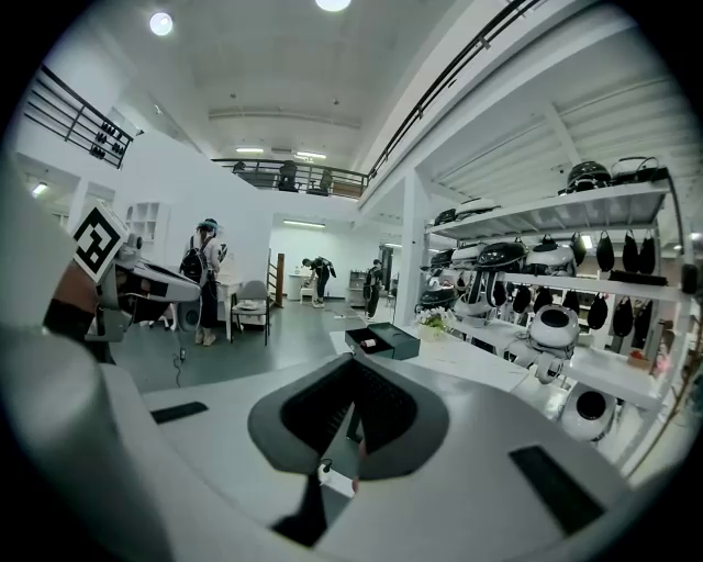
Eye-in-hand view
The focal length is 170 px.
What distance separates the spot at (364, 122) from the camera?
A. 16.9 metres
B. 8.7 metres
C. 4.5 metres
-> C. 4.5 metres
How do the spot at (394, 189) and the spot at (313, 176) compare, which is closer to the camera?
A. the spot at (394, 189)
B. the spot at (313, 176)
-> A. the spot at (394, 189)
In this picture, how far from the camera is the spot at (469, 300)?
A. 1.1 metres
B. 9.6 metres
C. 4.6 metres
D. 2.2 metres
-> A. 1.1 metres
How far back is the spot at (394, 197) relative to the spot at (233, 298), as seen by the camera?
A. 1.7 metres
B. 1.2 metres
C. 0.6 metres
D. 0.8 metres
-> C. 0.6 metres
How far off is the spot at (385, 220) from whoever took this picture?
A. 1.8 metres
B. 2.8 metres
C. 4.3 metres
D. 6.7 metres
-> C. 4.3 metres
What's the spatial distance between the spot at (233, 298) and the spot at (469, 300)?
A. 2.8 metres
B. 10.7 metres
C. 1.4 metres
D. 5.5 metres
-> A. 2.8 metres
